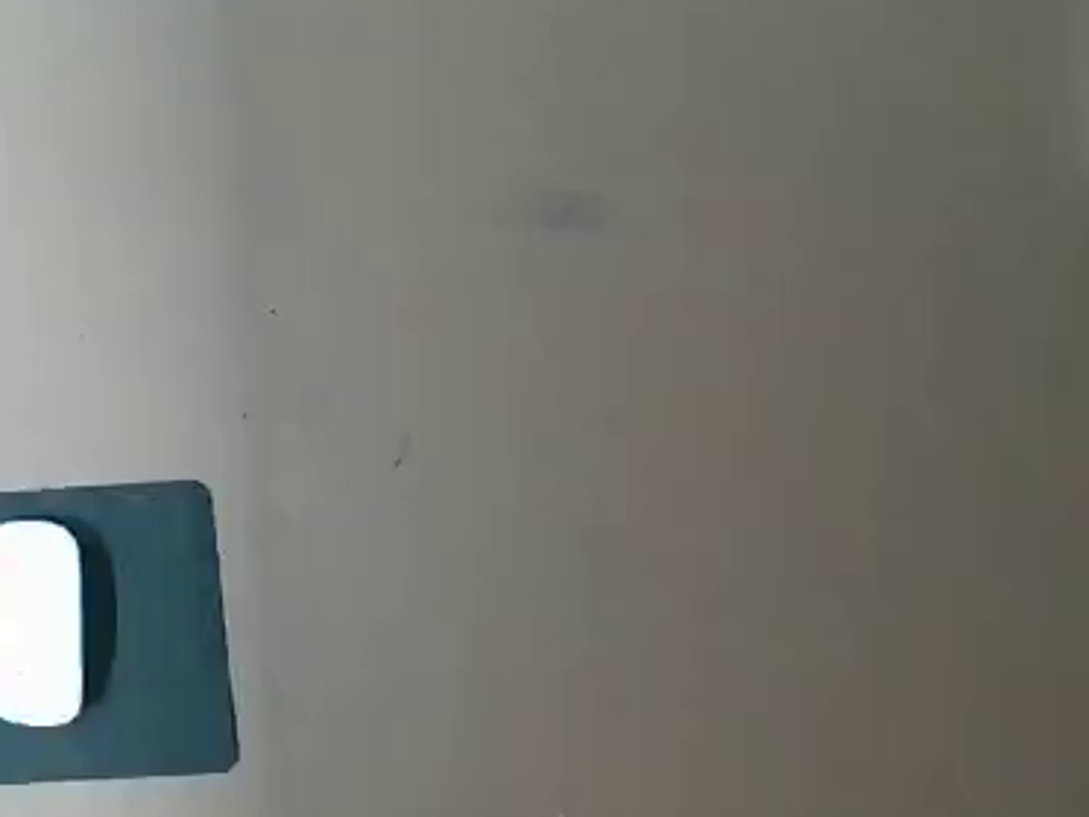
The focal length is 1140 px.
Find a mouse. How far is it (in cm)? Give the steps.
Location: (30, 625)
Opposite edges: (27, 522), (27, 724)
Size in pixels = 724 − 522 = 202 px
Physical size ≈ 11.0 cm
Distance = focal length × physical size / size in pixels = 1140 × 11.0 / 202 = 62.1 cm
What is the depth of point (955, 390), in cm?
58.9
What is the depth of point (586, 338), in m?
0.59
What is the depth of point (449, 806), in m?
0.63
